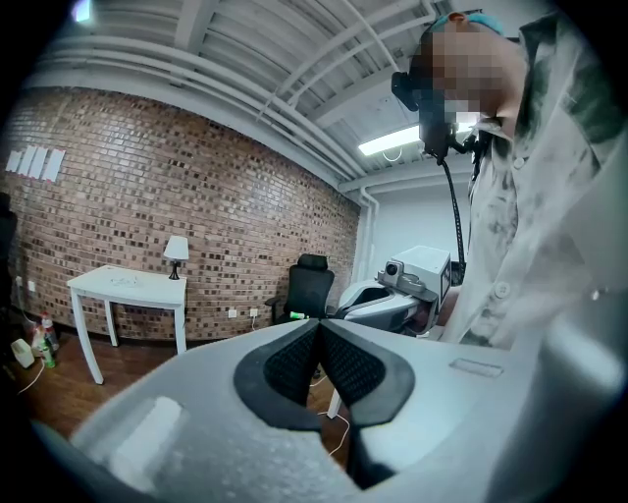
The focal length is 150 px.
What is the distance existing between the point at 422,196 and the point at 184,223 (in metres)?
3.183

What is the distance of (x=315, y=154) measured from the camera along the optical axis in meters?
1.792

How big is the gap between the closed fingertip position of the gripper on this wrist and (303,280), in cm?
150.8

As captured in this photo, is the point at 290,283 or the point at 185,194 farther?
the point at 290,283

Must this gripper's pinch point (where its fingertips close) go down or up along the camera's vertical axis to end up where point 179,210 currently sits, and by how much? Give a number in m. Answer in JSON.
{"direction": "up", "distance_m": 0.389}

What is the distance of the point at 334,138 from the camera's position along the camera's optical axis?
6.330 ft

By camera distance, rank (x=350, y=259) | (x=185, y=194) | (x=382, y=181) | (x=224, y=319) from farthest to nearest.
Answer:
(x=350, y=259) → (x=382, y=181) → (x=224, y=319) → (x=185, y=194)

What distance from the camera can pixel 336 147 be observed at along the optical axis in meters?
1.655

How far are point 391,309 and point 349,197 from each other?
282.3 centimetres

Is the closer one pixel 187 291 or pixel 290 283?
pixel 187 291

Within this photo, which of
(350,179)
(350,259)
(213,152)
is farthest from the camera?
(350,259)

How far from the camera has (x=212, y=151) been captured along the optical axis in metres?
1.138

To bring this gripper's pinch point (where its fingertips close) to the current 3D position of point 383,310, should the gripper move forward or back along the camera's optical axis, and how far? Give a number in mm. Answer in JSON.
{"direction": "forward", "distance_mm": 46}

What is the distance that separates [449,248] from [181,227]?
10.656 ft

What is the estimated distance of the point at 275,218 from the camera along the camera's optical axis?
1.712 metres

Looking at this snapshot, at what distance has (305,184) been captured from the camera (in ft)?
6.541

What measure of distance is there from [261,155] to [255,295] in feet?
5.311

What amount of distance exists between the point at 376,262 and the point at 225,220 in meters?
2.279

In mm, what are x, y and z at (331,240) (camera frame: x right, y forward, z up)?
(265, 2450, 142)

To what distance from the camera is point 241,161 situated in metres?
1.362

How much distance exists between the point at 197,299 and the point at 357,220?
2.934 meters

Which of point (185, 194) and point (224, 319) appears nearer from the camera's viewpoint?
point (185, 194)

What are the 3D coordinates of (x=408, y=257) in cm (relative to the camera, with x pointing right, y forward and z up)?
(15.5, 22.2, -1.5)

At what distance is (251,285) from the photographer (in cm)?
155.4

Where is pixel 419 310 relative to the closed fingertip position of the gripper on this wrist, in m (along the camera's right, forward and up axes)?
(0.140, 0.066, -0.035)

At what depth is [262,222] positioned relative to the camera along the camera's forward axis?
5.259 feet

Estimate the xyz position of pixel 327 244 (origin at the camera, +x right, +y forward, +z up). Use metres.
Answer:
(0.195, 2.391, 0.075)
